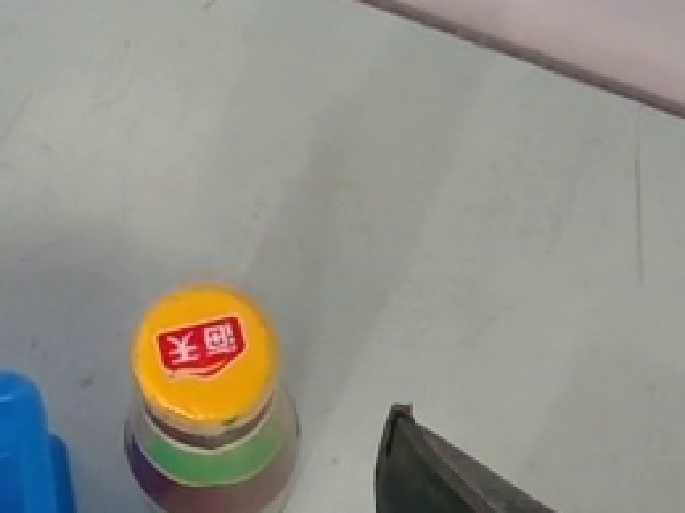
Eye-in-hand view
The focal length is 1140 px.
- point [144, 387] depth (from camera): 9.8 inches
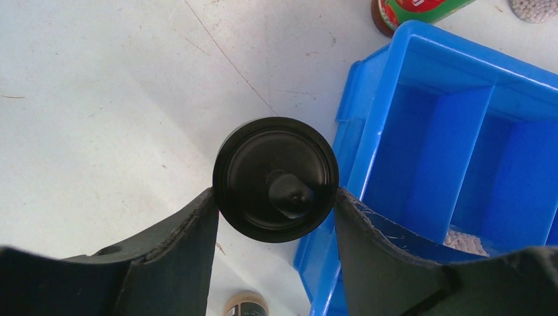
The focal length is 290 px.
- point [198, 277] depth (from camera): 4.0 inches
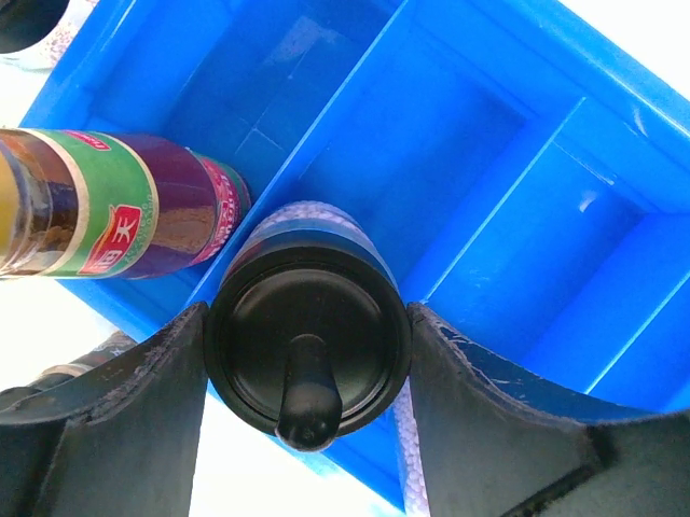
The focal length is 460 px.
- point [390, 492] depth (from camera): 7.7 inches
